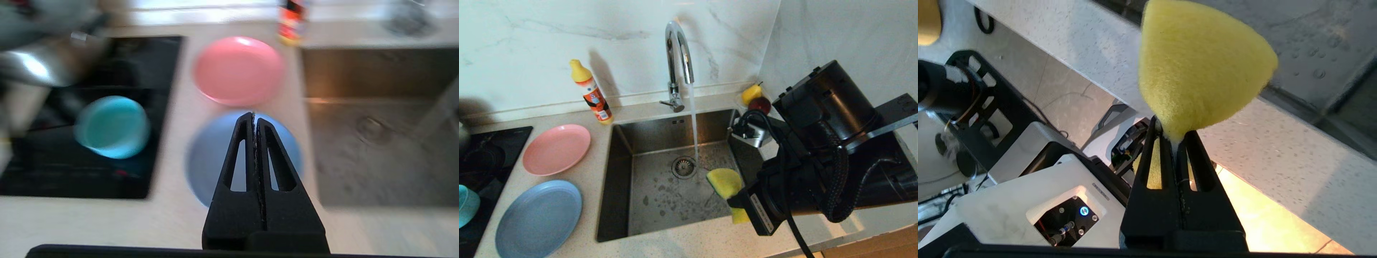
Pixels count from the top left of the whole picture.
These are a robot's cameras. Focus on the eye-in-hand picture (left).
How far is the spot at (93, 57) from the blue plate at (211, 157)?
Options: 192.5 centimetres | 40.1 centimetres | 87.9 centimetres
40.1 centimetres
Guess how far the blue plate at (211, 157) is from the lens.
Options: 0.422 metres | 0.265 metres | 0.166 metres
0.422 metres
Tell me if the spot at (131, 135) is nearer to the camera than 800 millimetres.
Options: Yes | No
Yes
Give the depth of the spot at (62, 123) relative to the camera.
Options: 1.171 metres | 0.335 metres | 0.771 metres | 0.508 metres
0.508 metres
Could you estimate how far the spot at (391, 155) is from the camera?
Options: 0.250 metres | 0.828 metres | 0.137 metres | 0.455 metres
0.455 metres
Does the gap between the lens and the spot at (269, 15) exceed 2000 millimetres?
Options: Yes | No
No
